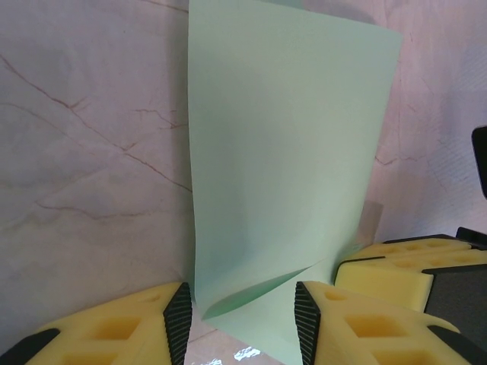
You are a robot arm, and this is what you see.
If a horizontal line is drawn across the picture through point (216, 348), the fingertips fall above it.
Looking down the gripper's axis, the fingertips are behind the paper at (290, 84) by 35mm.
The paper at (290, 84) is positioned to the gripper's right.
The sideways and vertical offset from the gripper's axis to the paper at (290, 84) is 16mm to the right and 59mm up.
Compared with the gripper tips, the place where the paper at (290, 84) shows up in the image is higher.
